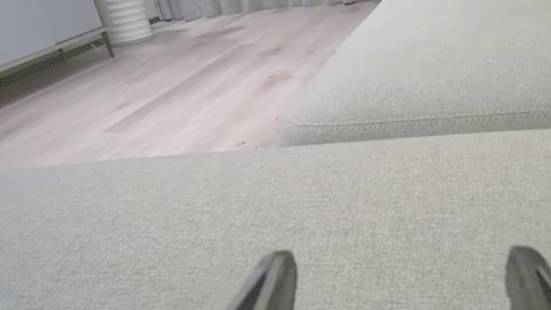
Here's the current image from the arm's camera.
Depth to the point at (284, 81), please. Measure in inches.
About 84.8 inches.
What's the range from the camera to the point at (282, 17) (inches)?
About 140.8 inches.
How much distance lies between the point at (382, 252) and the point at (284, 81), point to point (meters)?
About 1.912 meters.
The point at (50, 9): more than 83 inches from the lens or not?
Yes.
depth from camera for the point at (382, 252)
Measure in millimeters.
About 271 millimeters.
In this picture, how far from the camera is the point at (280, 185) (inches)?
About 15.0 inches.
